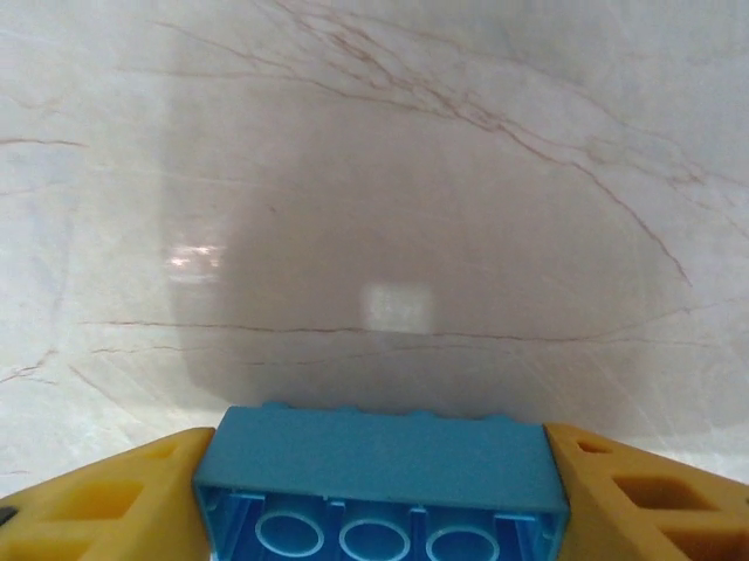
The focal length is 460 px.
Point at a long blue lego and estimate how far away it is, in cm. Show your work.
Position in the image: (295, 484)
Opposite edges: (193, 483), (561, 483)
Apparent span = 561 − 193 = 368 px
Actual span ≈ 6.4 cm
Depth = focal length × actual span / apparent span = 460 × 6.4 / 368 = 8.0 cm
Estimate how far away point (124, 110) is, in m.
0.08
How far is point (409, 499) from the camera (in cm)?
7.6
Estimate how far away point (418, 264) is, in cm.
8.4
